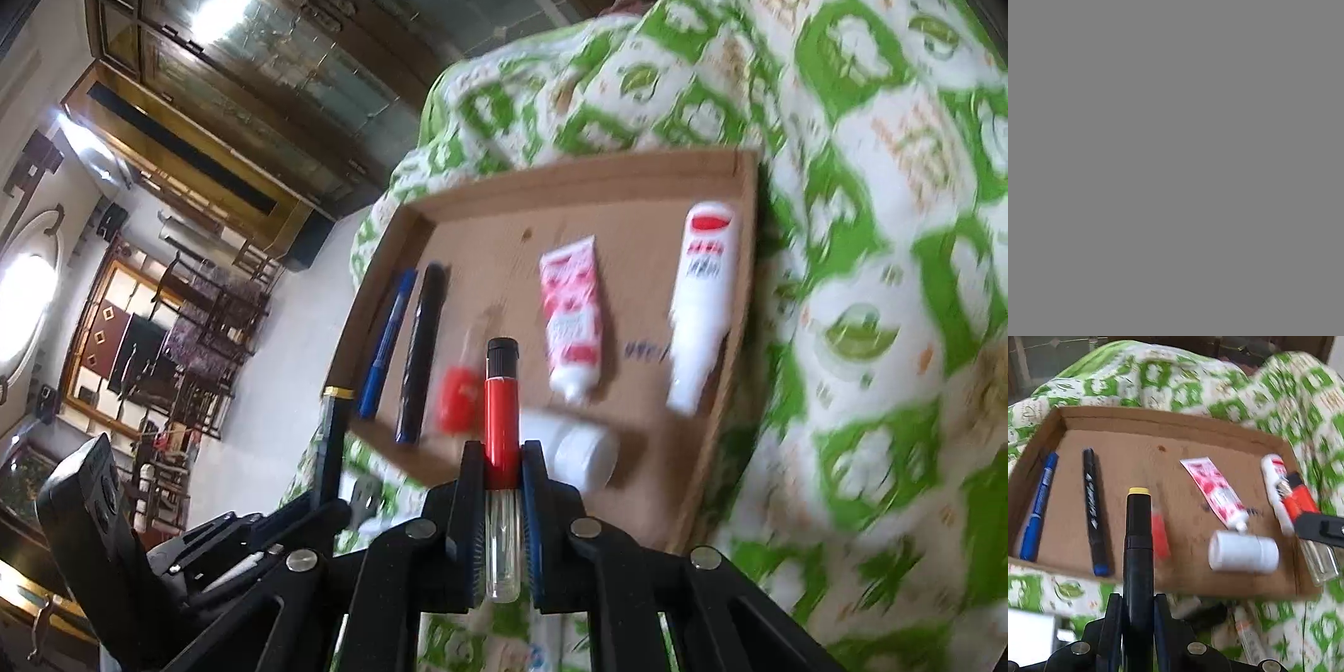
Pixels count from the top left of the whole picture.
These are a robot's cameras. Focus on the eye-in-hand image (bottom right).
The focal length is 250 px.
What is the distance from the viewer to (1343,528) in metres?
0.122

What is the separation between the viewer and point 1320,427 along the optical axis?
0.251 metres

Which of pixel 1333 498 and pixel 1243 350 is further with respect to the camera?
pixel 1243 350

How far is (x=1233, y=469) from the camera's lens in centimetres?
29.2

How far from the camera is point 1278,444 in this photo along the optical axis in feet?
0.989

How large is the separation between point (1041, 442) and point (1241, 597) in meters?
0.266

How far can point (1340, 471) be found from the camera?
222 mm

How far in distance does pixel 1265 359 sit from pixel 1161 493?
106.6 centimetres

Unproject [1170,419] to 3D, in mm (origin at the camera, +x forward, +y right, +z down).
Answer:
(291, -5, -105)

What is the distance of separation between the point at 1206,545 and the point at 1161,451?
0.424 ft

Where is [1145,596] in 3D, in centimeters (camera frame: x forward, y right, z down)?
(10.7, -1.4, 4.3)

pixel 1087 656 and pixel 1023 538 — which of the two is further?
pixel 1023 538

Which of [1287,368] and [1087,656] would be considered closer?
[1087,656]

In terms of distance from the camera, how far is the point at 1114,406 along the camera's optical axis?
0.300 metres

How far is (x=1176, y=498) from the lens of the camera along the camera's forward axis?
249 millimetres

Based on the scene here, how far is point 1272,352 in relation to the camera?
3.001ft

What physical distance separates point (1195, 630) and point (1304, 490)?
137mm

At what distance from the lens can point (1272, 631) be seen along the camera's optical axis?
19.0cm

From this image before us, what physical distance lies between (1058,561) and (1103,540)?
0.153 ft

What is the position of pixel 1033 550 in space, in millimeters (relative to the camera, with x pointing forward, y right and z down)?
(188, -126, 39)

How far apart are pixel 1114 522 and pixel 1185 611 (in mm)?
103

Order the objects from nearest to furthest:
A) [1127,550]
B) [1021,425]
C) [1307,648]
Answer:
[1127,550], [1307,648], [1021,425]

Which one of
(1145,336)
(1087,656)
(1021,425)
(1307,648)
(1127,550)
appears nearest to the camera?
(1087,656)
